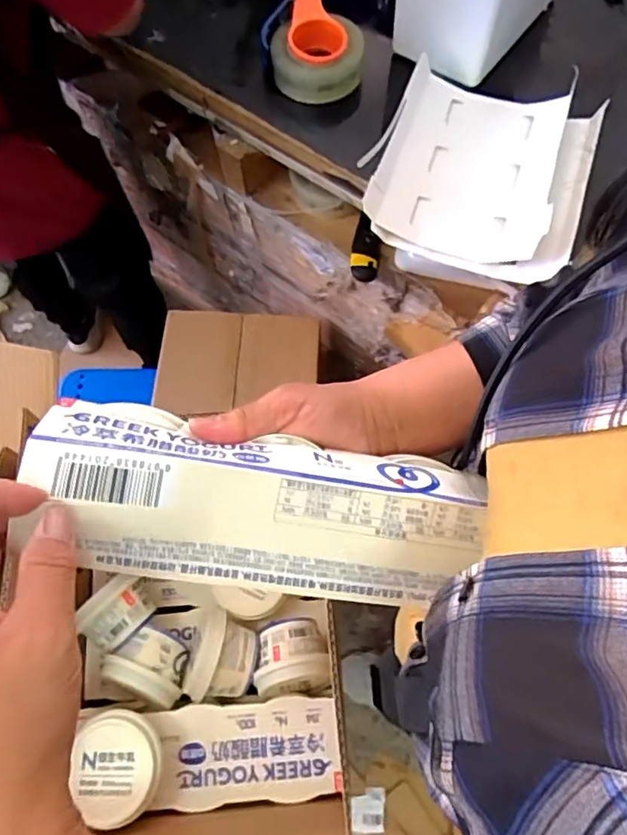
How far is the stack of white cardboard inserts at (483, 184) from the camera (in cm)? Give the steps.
Edges: (357, 165), (592, 163)
Physical span ≈ 30.2 cm
Span in pixels = sqrt((592 - 357)^2 + (165 - 163)^2) = 235 px
Focal length ≈ 580 px
Depth = focal length * physical span / span in pixels = 580 * 30.2 / 235 = 74.5 cm
